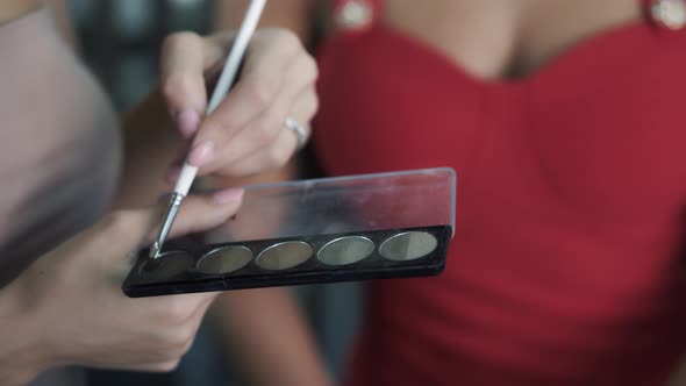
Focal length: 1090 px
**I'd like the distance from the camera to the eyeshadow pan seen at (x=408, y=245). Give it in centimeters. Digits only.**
45.0

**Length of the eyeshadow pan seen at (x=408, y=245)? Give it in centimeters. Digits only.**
2.4

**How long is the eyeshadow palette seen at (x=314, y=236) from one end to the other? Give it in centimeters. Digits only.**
14.5

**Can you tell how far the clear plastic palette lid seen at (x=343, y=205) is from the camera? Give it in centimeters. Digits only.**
51.4

